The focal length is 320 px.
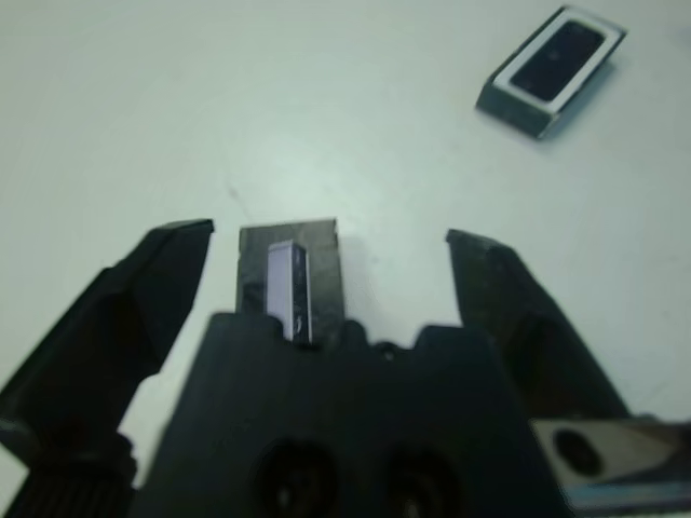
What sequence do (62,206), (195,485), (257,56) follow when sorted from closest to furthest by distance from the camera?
(195,485) → (62,206) → (257,56)

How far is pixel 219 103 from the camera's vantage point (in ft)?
0.795

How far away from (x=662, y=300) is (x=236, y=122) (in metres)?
0.281

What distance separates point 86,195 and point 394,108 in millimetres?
224

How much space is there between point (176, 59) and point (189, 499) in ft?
1.052

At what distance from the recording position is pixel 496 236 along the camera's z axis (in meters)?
0.184

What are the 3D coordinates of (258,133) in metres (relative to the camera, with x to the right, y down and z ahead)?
(-0.049, -0.091, 0.228)

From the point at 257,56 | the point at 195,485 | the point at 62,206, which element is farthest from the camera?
the point at 257,56

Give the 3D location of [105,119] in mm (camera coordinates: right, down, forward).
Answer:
(-173, -111, 247)

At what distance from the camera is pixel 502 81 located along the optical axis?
0.641 feet

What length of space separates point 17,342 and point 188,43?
0.850 ft

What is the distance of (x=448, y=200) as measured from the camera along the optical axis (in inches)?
7.70

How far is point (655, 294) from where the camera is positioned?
0.539 feet

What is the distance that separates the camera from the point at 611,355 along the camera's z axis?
6.13 inches

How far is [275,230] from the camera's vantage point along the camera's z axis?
16.9 cm

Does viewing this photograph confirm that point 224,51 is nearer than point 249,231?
No

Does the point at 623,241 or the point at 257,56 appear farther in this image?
the point at 257,56

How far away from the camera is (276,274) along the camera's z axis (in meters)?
0.159

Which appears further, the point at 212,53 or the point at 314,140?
the point at 212,53

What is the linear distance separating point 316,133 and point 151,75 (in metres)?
0.156

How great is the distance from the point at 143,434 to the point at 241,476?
0.164 metres

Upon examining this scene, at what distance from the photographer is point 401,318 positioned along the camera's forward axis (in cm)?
17.2

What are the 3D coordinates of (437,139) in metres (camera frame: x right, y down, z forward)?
(0.074, -0.081, 0.213)
